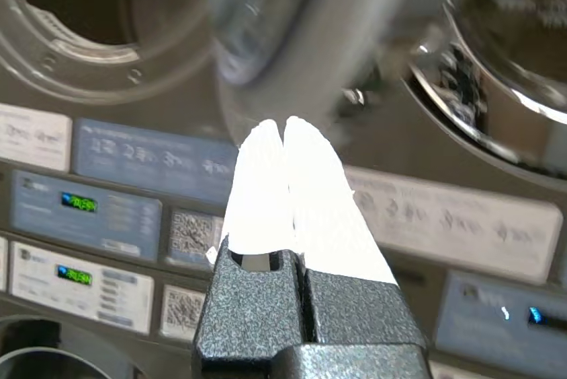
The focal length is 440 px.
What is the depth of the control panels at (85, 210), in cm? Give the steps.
True span ≈ 10.9 cm
Edge pixels: (78, 246), (91, 186)
Apparent span = √((91 − 78)² + (246 − 186)²) = 61 px
Distance = focal length × true span / apparent span = 440 × 10.9 / 61 = 78.6 cm
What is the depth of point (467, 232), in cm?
54.9
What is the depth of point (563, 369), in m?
0.538
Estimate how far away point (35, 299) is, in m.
0.792
